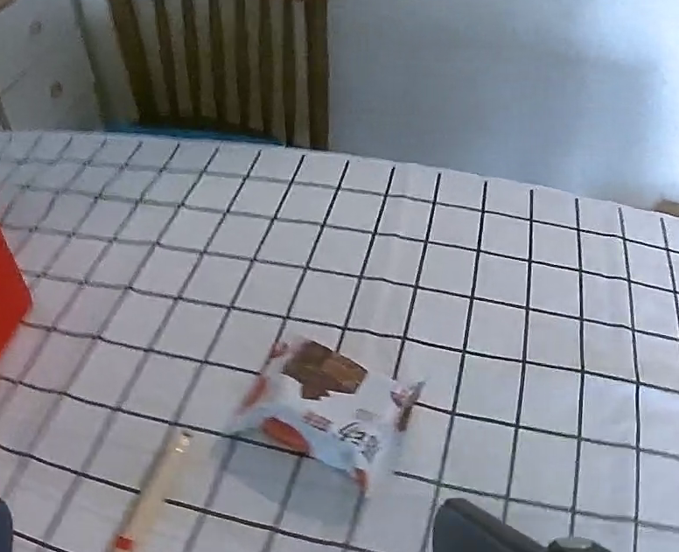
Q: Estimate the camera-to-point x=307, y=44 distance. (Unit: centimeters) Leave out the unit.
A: 98.3
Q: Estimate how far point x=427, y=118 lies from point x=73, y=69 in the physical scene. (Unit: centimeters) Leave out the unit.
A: 66.7
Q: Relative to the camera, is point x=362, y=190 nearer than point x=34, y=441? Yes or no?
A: No
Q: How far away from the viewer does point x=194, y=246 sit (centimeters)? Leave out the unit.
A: 45.8
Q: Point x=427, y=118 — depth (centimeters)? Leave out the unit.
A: 117.9
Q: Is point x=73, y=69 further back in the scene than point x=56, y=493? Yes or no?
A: Yes
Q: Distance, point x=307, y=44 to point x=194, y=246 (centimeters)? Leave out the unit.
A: 63.1
